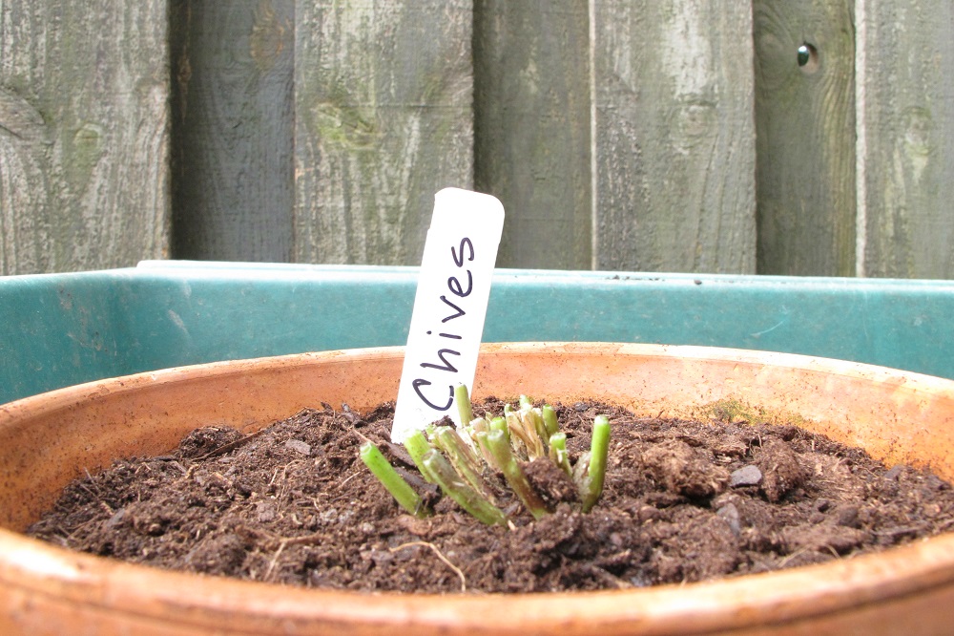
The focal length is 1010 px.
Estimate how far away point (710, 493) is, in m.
0.262
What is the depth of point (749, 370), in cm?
34.4
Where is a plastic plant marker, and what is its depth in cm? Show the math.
Pixel: (448, 307)
Edges: (403, 440), (475, 192)
Span in pixels = √((475 - 403)² + (440 - 192)²) = 258 px
Physical span ≈ 7.7 cm
Distance from the camera = focal length × physical span / span in pixels = 1010 × 7.7 / 258 = 30.1 cm
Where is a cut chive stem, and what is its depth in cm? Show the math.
Pixel: (596, 462)
Edges: (589, 511), (604, 415)
Span in pixels = √((604 - 589)² + (511 - 415)²) = 97 px
Physical span ≈ 2.3 cm
Distance from the camera = focal length × physical span / span in pixels = 1010 × 2.3 / 97 = 23.9 cm
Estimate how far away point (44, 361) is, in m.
0.373
